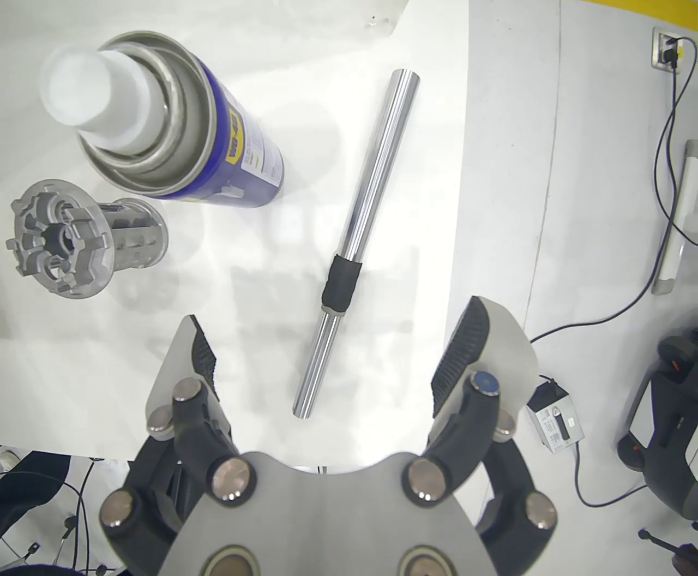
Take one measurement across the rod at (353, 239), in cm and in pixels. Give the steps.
Physical span: about 23.7 cm
Edges: (298, 418), (407, 70)
Span in pixels = sqrt((407 - 298)^2 + (418 - 70)^2) = 365 px
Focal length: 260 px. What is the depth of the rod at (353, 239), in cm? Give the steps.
Depth = focal length * physical span / span in pixels = 260 * 23.7 / 365 = 16.9 cm
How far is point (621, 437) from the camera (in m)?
0.926
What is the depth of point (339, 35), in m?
0.139
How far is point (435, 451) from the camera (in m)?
0.065
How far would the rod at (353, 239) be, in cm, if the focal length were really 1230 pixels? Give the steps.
Depth = focal length * physical span / span in pixels = 1230 * 23.7 / 365 = 79.9 cm
